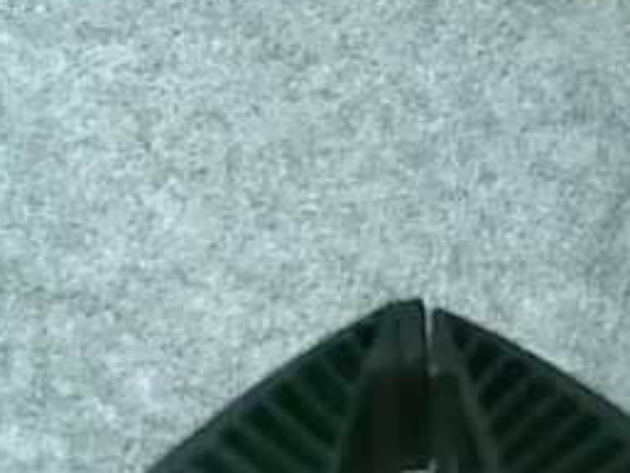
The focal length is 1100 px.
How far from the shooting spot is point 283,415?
4.55 inches

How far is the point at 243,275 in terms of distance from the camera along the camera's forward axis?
256mm

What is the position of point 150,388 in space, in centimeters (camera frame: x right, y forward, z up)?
(-3.7, 27.0, -3.5)

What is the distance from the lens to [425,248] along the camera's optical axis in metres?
0.24

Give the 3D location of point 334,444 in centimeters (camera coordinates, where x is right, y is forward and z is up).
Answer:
(0.2, 11.0, -2.0)

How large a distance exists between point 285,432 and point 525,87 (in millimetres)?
131

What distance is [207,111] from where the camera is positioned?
251 mm

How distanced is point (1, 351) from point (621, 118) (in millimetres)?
157

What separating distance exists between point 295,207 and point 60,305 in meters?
0.06

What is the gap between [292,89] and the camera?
0.24 meters

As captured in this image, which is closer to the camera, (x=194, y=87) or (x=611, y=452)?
(x=611, y=452)

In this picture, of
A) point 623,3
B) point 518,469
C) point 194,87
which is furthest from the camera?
point 194,87

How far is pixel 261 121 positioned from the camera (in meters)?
0.25

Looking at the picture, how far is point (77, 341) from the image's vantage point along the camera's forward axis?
0.899ft

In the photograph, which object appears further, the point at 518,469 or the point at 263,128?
the point at 263,128

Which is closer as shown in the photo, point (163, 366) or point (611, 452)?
point (611, 452)

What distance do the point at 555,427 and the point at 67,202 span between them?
0.18 m

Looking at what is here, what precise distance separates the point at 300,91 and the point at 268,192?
2.4 cm

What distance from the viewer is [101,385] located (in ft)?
0.90

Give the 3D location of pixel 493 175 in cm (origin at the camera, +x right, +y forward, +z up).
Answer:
(3.7, 23.1, 1.3)

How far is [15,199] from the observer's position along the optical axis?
27.2cm

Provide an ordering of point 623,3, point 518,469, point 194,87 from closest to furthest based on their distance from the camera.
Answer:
point 518,469
point 623,3
point 194,87

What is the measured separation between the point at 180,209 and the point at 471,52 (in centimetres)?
7.7
